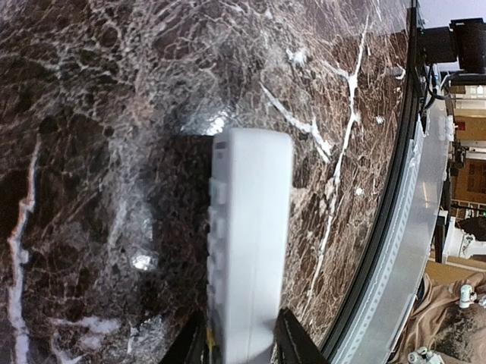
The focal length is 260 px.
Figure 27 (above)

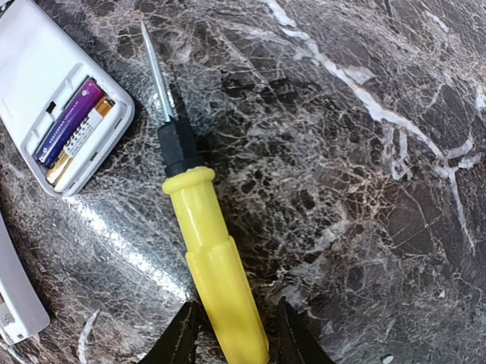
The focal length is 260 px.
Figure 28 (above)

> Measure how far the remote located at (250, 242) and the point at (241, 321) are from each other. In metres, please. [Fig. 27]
Straight-line distance, the remote located at (250, 242) to the point at (241, 321): 0.028 metres.
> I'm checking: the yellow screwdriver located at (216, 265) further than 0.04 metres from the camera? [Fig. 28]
yes
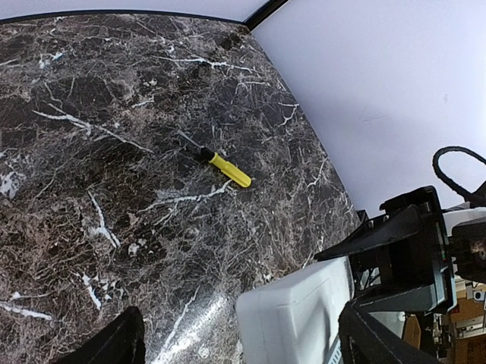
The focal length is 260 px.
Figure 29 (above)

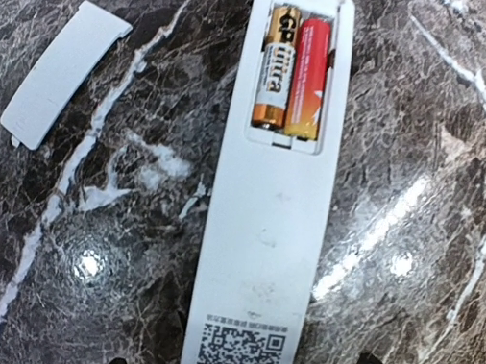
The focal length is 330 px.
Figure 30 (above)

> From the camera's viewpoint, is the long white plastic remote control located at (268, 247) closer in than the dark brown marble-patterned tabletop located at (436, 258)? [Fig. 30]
yes
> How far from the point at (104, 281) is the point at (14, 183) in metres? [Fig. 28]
As the crow flies, the point at (14, 183) to the point at (104, 281) is 0.077 metres.
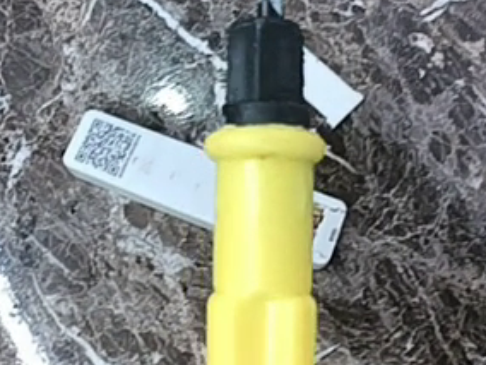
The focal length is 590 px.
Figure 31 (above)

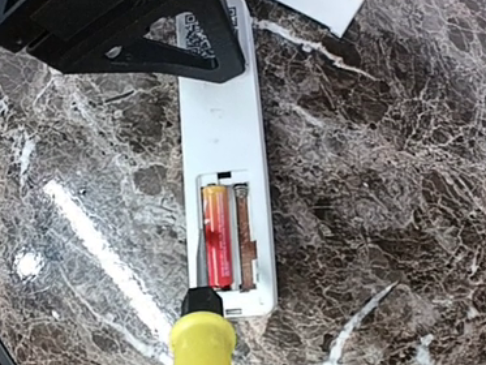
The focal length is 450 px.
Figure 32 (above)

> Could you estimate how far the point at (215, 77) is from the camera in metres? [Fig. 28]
The estimated depth of the point at (215, 77) from the camera is 0.099 metres.
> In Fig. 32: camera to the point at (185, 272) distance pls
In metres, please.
From where the picture was taken, the point at (185, 272) is about 0.207 metres away.
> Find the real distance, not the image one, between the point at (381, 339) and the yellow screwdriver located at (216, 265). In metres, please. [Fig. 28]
As the crow flies, the point at (381, 339) to the yellow screwdriver located at (216, 265) is 0.086 metres.
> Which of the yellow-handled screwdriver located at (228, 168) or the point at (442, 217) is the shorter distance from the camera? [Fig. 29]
The nearer to the camera, of the yellow-handled screwdriver located at (228, 168) and the point at (442, 217), is the point at (442, 217).
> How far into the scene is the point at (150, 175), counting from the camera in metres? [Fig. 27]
The distance from the camera to the point at (150, 175) comes out to 0.089 metres.
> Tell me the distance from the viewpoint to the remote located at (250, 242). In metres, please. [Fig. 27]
Measured from the camera, the remote located at (250, 242) is 0.078 metres away.
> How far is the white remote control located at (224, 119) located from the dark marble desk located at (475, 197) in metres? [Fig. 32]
The dark marble desk located at (475, 197) lies at a distance from the white remote control located at (224, 119) of about 0.122 metres.
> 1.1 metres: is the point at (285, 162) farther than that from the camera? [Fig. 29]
no
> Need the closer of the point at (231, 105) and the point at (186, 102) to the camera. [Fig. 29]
Between the point at (231, 105) and the point at (186, 102), the one more in the foreground is the point at (186, 102).
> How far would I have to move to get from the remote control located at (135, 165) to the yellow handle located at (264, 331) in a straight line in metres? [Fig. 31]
The 3D distance between the remote control located at (135, 165) and the yellow handle located at (264, 331) comes to 0.229 metres.
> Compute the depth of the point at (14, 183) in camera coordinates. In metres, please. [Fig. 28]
Looking through the camera, the point at (14, 183) is about 0.108 metres away.
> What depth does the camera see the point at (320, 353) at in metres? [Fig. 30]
The camera sees the point at (320, 353) at a depth of 0.114 metres.
